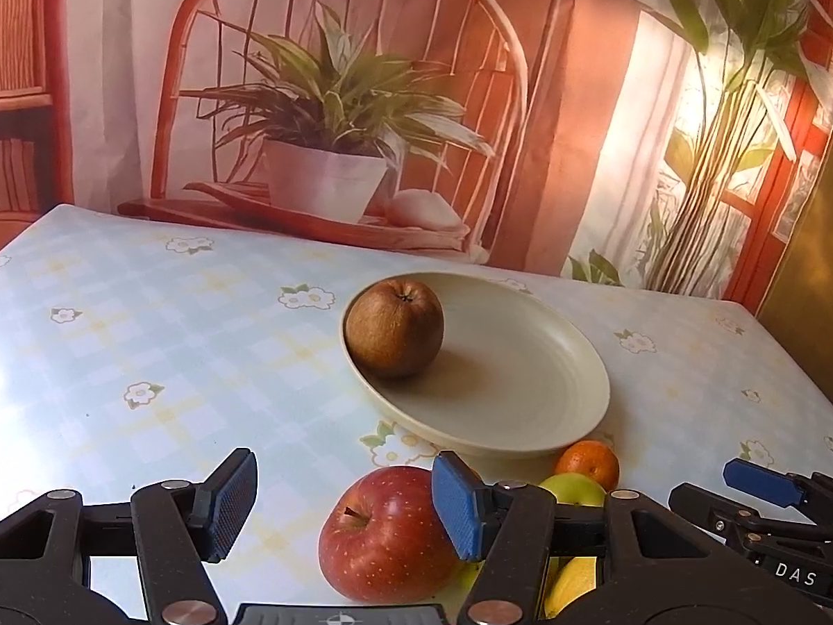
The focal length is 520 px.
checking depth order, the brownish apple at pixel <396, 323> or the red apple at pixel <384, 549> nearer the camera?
I'd say the red apple.

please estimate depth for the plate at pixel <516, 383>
It's 0.35 metres away.

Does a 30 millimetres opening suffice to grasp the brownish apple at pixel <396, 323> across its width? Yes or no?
no

